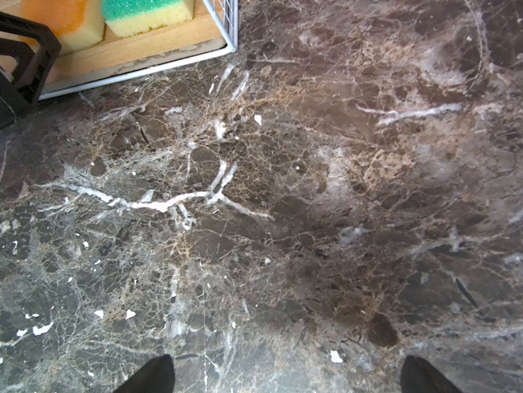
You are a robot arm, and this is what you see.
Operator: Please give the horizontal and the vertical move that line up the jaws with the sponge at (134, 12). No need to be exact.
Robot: 4 inches to the left and 5 inches up
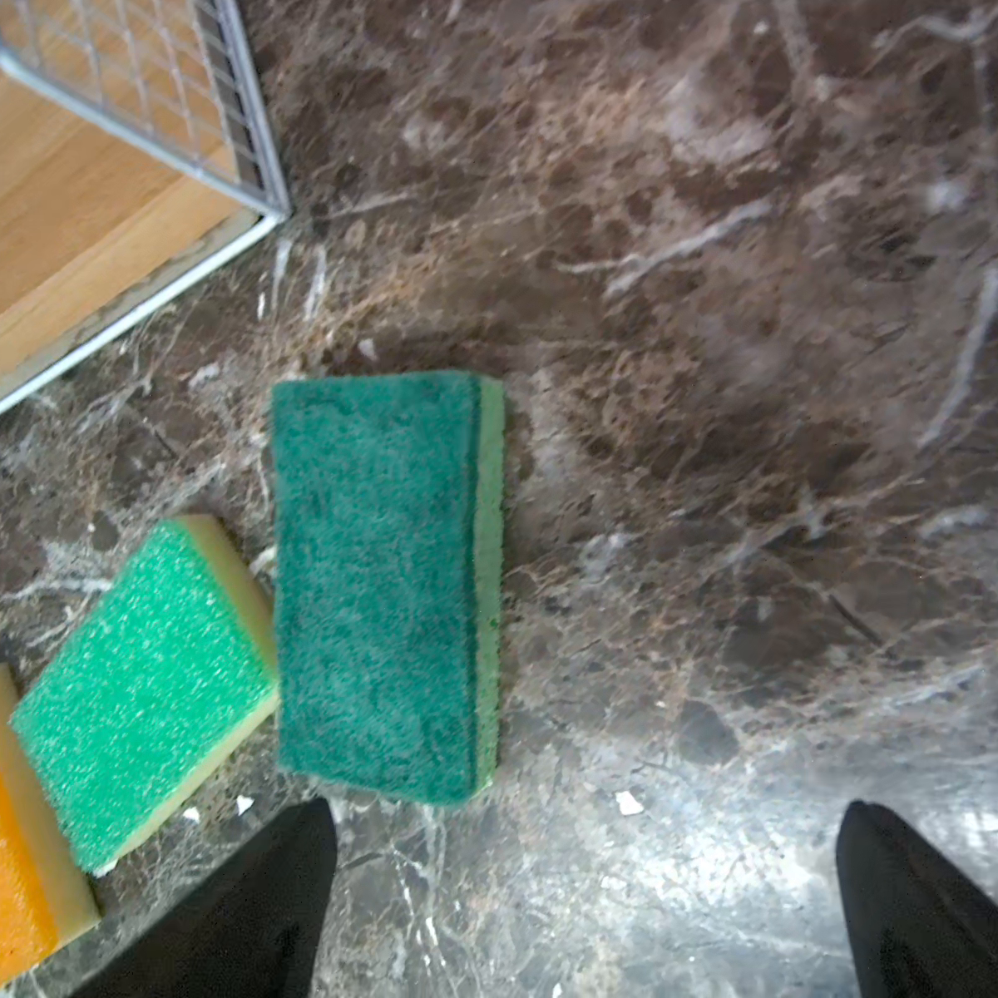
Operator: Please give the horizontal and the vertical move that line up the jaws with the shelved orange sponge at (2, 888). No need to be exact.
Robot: 9 inches to the left and 6 inches down
